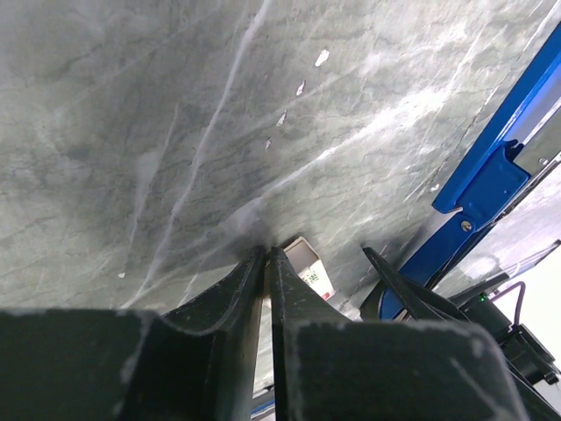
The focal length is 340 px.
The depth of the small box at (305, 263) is 163 mm.
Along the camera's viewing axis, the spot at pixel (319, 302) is 87 mm out.
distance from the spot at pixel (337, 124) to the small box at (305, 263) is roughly 72 mm
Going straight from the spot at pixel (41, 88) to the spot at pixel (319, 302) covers 77 mm.
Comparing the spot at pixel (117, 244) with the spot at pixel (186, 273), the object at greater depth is the spot at pixel (186, 273).
